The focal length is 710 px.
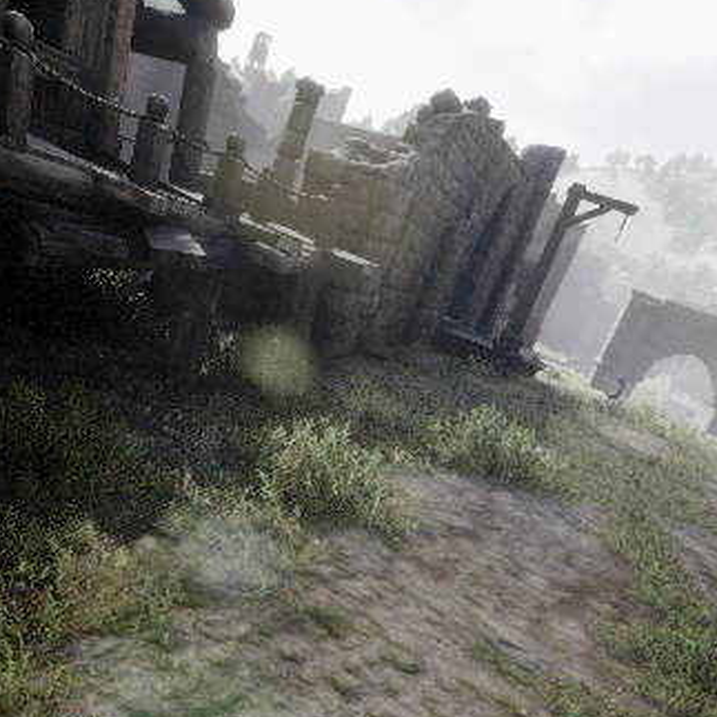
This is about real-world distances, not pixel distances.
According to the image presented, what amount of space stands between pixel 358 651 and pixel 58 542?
1714 millimetres

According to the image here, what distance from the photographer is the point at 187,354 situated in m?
7.83

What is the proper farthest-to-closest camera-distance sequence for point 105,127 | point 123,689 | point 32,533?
point 105,127, point 32,533, point 123,689

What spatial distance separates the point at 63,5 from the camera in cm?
759

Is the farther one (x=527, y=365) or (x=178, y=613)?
(x=527, y=365)

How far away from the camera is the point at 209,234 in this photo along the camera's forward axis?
724 cm

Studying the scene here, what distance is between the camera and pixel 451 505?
21.9 feet

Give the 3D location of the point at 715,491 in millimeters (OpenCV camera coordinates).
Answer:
(5854, 2317, 12623)

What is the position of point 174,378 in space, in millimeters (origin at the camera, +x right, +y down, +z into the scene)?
(-2108, 245, 7851)

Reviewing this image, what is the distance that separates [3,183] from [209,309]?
3.18m

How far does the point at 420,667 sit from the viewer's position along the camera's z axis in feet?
12.6

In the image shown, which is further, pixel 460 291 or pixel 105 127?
pixel 460 291

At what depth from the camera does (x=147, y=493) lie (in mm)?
5018

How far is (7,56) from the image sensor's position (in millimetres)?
4791

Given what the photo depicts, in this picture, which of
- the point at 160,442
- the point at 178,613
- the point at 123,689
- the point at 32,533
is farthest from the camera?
the point at 160,442

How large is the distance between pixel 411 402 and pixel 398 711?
7.77 m

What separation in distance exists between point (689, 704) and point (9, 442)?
4.71 meters

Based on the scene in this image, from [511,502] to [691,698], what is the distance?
3007 mm

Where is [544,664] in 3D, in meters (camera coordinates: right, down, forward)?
(1.14, 1.93, 4.43)

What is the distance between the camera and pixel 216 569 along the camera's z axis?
4.02 m

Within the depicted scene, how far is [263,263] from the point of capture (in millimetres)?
7576

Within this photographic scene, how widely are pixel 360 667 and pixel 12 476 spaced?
253cm
